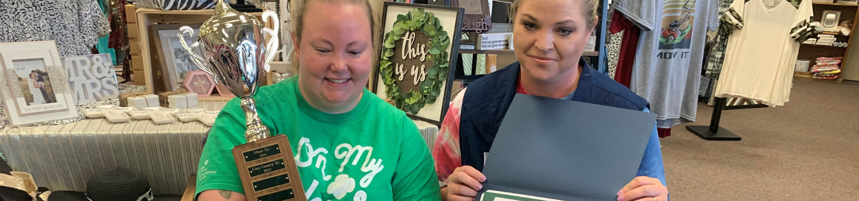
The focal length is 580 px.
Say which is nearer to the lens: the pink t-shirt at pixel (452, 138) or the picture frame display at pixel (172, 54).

the pink t-shirt

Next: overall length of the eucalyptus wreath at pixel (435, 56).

0.30 m

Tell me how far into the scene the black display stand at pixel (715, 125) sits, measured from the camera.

3.47 m

